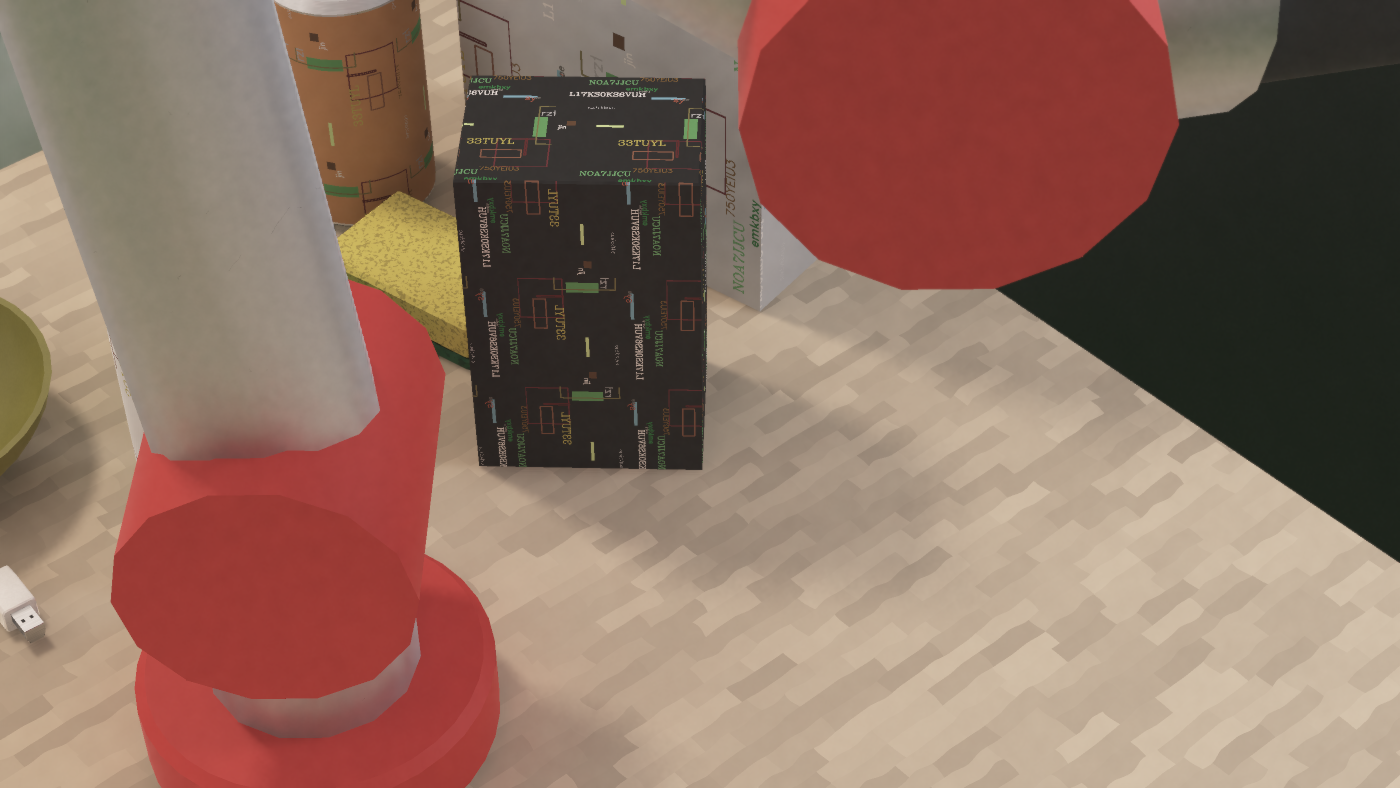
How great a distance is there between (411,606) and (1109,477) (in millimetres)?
336

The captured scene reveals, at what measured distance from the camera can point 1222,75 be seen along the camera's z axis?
59.6 centimetres

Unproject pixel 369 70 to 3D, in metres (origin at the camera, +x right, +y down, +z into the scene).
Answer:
(-0.142, -0.139, 1.072)

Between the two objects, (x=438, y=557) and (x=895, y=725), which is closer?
(x=895, y=725)

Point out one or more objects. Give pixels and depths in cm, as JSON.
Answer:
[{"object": "box", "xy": [585, 269], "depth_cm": 94.5}]

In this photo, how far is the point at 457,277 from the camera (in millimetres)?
1068

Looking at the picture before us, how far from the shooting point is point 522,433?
1.01 metres

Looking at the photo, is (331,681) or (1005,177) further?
(331,681)

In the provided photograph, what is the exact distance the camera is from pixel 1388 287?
125.6cm

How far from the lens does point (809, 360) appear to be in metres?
1.07

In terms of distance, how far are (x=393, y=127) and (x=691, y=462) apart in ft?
0.70

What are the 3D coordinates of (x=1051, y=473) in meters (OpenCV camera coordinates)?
(0.143, 0.032, 1.015)

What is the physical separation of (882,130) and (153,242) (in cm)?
25.3

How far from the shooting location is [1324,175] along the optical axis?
49.38 inches

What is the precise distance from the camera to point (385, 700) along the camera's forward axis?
0.88 metres

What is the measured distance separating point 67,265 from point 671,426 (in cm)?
30.2

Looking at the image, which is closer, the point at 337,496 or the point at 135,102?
the point at 135,102

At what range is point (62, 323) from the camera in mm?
1086
